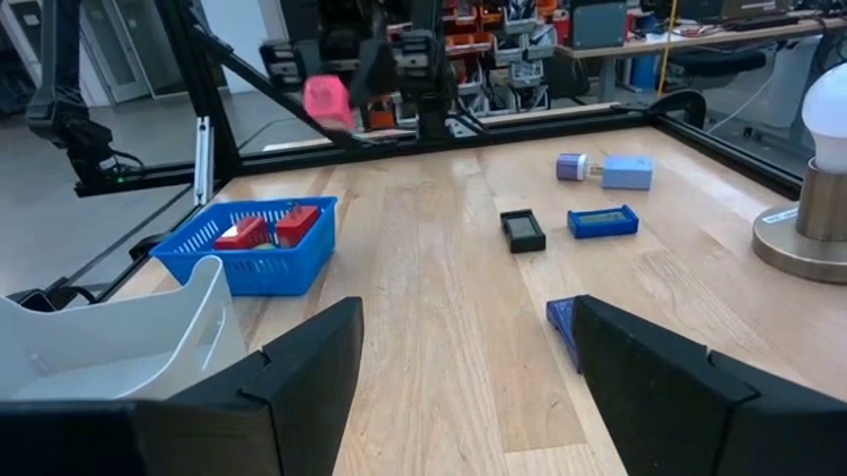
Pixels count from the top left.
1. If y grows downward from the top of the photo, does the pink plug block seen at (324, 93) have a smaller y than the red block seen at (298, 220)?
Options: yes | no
yes
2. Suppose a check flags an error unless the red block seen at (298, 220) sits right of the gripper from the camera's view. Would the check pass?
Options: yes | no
no
